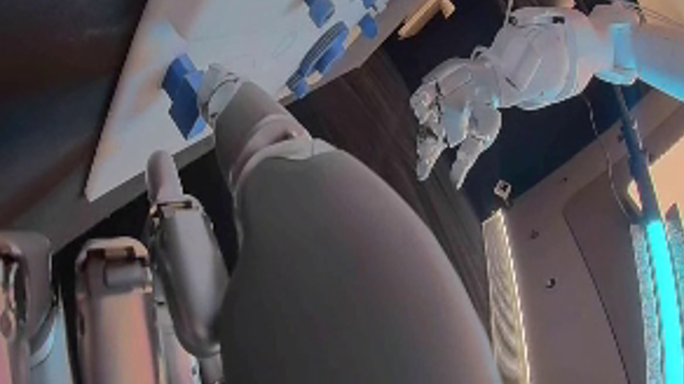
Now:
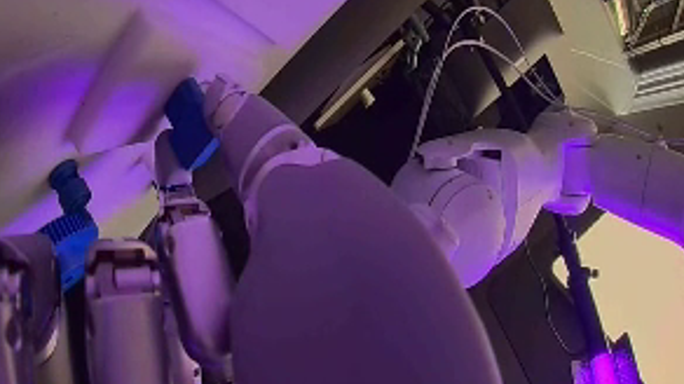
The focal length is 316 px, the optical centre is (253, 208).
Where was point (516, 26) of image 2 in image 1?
out of view
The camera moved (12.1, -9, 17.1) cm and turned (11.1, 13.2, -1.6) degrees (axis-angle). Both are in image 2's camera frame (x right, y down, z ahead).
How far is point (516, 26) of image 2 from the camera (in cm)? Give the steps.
In image 1: out of view, so can't triangulate
Depth ≈ 94.8 cm
